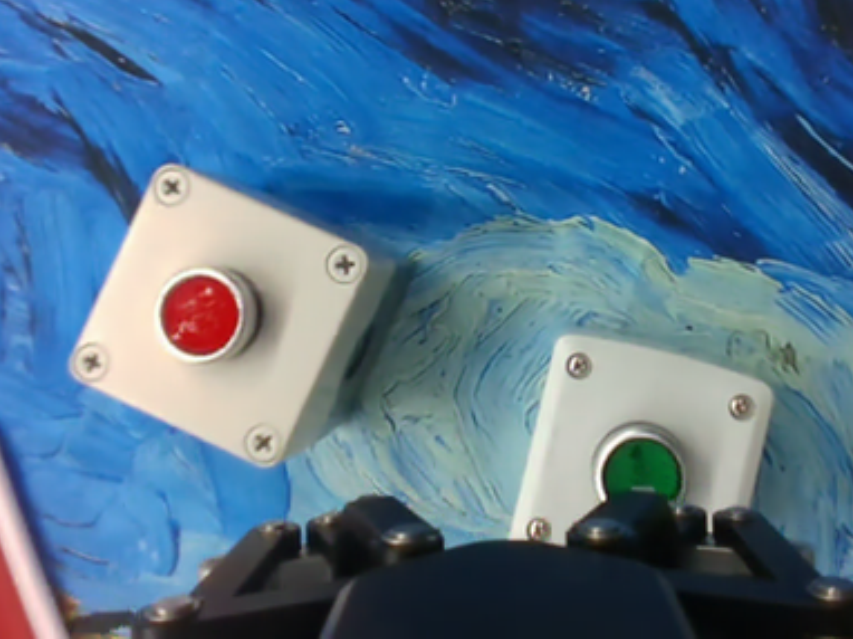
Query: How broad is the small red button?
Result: 2.5 cm
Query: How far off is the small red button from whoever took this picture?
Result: 30.0 cm
